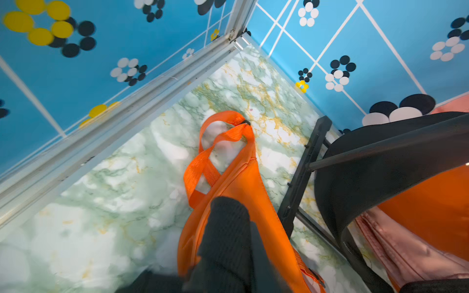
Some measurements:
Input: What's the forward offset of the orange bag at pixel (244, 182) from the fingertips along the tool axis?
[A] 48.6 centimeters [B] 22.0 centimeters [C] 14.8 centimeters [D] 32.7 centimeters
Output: [C] 14.8 centimeters
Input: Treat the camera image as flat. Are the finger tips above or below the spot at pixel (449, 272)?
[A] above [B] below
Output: [A] above
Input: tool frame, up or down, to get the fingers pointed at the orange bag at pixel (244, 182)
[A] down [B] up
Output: [A] down
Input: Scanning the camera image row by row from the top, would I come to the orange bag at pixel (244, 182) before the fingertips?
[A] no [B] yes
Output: [B] yes
